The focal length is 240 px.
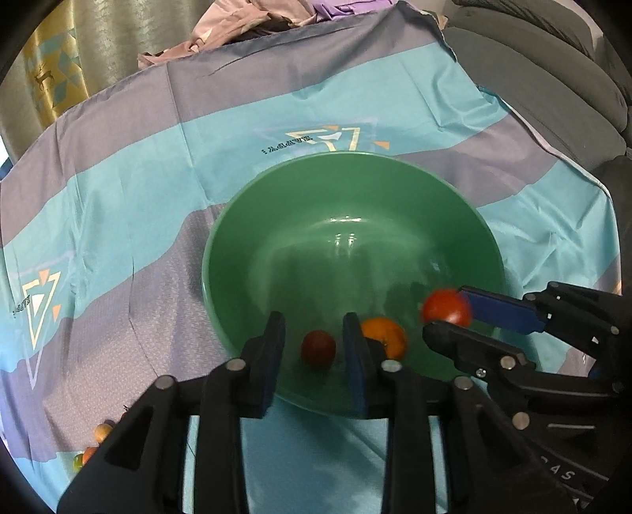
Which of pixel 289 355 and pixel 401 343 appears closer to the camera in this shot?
pixel 401 343

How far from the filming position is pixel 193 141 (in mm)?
332

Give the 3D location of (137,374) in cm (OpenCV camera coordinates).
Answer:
(-15.3, 9.9, 14.7)

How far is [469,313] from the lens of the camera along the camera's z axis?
110 millimetres

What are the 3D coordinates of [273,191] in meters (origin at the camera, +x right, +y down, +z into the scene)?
(-0.036, -0.057, 0.199)

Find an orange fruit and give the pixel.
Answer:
[385, 336]

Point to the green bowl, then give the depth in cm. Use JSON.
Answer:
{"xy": [276, 206], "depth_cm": 20.7}

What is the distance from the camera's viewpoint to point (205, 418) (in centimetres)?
5.1

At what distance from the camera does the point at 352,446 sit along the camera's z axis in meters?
0.125

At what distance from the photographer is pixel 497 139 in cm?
36.7

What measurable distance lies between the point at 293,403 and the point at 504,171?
1.749 ft

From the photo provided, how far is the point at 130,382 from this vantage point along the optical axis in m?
0.143

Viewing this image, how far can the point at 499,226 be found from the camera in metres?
0.268

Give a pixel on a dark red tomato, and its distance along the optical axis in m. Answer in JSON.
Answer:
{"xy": [318, 348], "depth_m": 0.159}

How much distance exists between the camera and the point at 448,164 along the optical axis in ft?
1.170

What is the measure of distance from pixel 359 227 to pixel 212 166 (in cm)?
24.9

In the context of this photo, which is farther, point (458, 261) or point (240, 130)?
point (240, 130)

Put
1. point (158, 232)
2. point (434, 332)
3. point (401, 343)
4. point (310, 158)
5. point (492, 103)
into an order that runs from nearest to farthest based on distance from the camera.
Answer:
point (434, 332) < point (401, 343) < point (310, 158) < point (158, 232) < point (492, 103)

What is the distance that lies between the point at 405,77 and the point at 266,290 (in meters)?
0.508

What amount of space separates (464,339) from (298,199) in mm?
177
